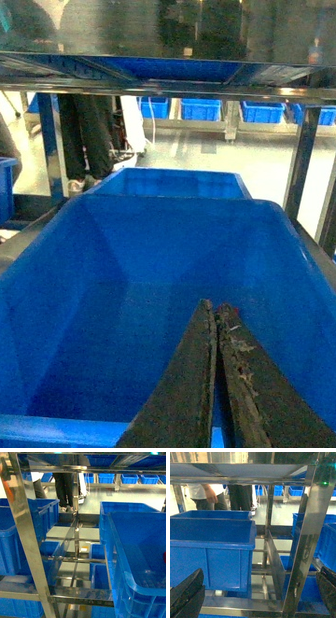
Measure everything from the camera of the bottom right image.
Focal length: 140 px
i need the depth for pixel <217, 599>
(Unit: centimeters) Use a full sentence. Pixel <217, 599> is at a depth of 42.6cm.
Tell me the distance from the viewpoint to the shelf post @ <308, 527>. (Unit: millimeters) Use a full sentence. Along the camera's viewing axis, the shelf post @ <308, 527> is 260mm out.
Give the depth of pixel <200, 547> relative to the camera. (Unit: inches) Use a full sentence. Relative to the camera, pixel <200, 547> sits at a depth of 14.9in.
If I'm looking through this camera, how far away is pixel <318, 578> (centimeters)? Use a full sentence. The camera is separated from pixel <318, 578> by 10.2cm.
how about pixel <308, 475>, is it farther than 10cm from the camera yes
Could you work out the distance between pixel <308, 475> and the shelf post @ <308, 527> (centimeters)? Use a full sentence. Between pixel <308, 475> and the shelf post @ <308, 527>, the distance is 9.2cm.
